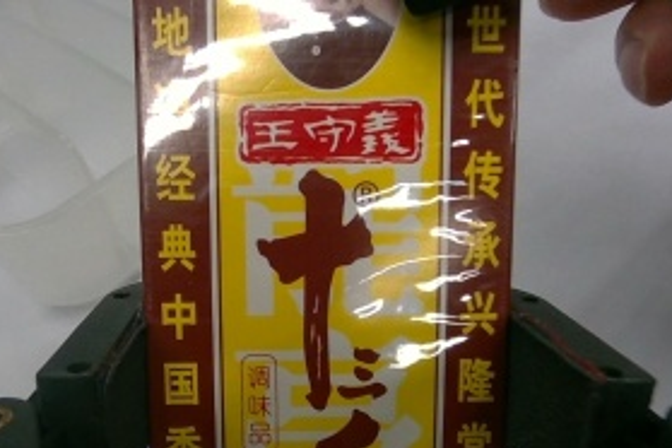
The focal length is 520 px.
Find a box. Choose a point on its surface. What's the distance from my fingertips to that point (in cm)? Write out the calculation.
Where the fingertips would meet: pixel (314, 324), depth ≈ 11.4 cm
Box: pixel (328, 107), depth ≈ 7.3 cm
Ahead = object depth − fingertip depth = 7.3 − 11.4 = -4.1 cm
Right of the fingertips ≈ -0.1 cm
Down from the fingertips ≈ -3.3 cm
Distance = √(ahead² + right² + down²) = √((-4.1)² + (-0.1)² + (-3.3)²) = 5.3 cm
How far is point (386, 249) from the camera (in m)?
0.07
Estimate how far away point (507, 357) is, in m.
0.08
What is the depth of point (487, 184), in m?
0.07
